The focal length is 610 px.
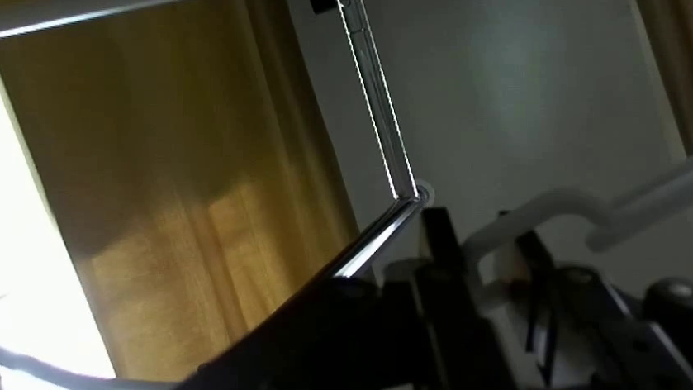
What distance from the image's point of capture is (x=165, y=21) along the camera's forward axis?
1.46 metres

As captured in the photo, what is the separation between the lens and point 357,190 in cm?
201.9

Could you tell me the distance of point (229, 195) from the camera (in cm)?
154.0

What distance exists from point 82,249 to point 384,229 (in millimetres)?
848

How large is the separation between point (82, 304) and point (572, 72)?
5.927 ft

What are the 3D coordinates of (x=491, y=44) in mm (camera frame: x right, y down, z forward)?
(560, -582, 2307)

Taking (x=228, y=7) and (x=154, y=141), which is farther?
(x=228, y=7)

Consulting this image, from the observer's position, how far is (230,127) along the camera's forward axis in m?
1.59

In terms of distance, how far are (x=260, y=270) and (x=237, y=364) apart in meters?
1.50

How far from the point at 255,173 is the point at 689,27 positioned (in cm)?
147.5

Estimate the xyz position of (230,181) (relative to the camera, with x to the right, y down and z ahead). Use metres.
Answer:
(-0.297, -0.035, 1.554)

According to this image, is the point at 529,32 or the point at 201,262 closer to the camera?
the point at 201,262

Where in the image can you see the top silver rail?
(371,248)

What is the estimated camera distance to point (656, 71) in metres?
2.07

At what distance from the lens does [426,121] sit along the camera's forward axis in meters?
2.51

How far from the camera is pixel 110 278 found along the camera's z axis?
1.23 m

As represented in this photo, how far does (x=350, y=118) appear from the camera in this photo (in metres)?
1.98

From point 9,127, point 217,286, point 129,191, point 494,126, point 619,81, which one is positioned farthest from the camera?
point 494,126
